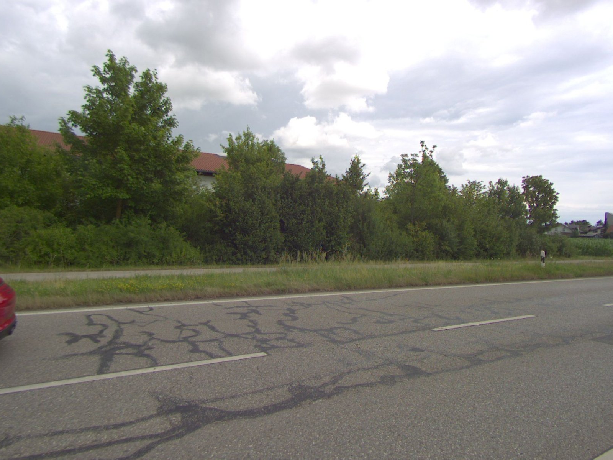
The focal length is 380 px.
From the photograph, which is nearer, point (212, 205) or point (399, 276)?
point (399, 276)

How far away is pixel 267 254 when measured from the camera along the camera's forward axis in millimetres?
17277

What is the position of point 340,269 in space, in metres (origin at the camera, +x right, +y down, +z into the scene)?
(0.99, 1.12, 11.10)

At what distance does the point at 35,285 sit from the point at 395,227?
21.2 m

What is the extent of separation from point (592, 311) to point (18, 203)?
17447 mm

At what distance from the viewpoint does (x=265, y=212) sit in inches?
682

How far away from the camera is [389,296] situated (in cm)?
894

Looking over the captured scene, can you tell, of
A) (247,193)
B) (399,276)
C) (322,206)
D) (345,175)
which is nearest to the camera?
(399,276)

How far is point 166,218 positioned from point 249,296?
10799 millimetres

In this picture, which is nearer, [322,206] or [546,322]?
[546,322]

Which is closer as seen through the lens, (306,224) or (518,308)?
(518,308)

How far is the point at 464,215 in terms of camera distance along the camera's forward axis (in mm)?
24815

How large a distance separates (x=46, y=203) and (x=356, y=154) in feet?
56.3

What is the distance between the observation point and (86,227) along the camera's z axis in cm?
1348

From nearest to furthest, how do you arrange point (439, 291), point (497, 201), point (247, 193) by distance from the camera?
point (439, 291) < point (247, 193) < point (497, 201)

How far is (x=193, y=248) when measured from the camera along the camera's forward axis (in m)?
16.2

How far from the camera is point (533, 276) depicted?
15015mm

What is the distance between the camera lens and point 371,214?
819 inches

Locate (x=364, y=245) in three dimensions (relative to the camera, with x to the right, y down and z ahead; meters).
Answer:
(3.15, 0.84, 20.88)

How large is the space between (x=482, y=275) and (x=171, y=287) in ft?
35.3

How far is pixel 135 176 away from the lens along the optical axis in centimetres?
1481

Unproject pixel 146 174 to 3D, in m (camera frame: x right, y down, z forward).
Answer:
(-6.95, -2.30, 15.99)

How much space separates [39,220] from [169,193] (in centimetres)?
492
